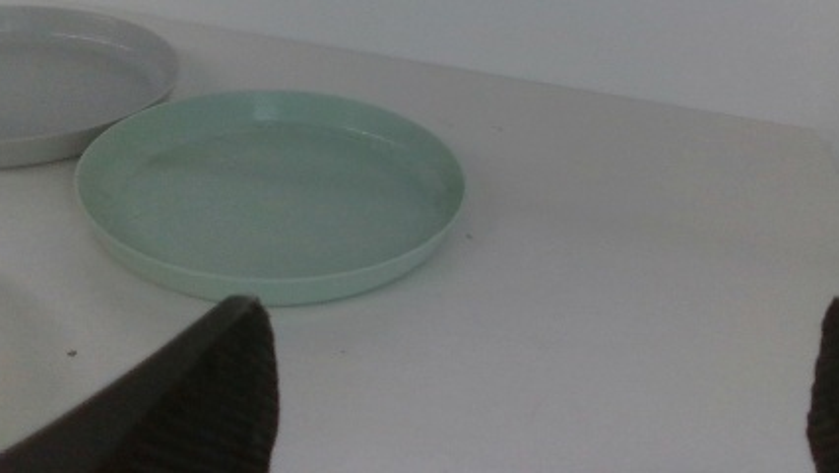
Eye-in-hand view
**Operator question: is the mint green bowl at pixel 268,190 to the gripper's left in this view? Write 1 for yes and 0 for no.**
1

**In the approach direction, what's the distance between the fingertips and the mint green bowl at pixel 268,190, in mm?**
Measured along the approach axis, the fingertips are short of the mint green bowl at pixel 268,190 by 315 millimeters.

